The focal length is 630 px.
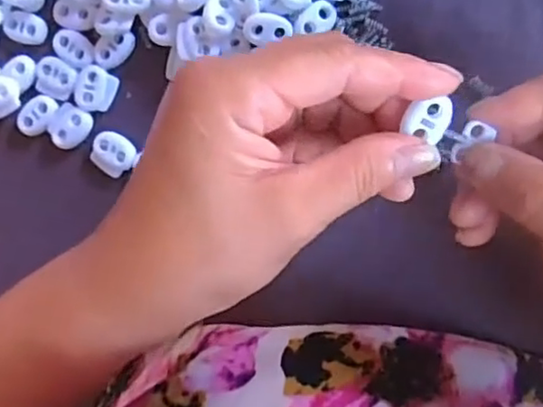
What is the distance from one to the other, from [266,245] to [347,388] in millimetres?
93

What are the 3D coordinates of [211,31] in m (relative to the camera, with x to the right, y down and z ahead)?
(-0.027, -0.080, 0.291)

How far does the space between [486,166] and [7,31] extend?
0.808ft

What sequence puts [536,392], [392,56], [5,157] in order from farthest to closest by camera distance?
1. [5,157]
2. [536,392]
3. [392,56]

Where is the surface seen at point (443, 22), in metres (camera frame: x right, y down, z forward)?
(0.080, -0.085, 0.278)

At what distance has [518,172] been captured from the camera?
0.207 meters

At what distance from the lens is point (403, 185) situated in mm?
225

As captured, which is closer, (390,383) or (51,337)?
(51,337)

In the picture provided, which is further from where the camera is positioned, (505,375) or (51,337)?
(505,375)

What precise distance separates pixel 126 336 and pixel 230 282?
37 mm

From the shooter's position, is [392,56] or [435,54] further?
[435,54]

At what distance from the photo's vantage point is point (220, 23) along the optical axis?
11.37 inches

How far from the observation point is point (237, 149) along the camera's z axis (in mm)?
193

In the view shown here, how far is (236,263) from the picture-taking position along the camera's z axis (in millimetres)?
208

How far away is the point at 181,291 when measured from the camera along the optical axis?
210 millimetres

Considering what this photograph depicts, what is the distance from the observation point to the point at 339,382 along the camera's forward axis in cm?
26.7

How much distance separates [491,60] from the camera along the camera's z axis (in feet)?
0.893

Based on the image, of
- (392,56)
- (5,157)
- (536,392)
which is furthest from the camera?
(5,157)

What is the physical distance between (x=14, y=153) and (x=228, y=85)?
0.624 feet

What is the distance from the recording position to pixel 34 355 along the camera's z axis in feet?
0.731

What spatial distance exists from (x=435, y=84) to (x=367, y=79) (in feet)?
0.086

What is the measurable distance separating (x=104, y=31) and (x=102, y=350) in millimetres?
163

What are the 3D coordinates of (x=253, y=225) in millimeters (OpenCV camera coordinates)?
(-5, 6, 199)
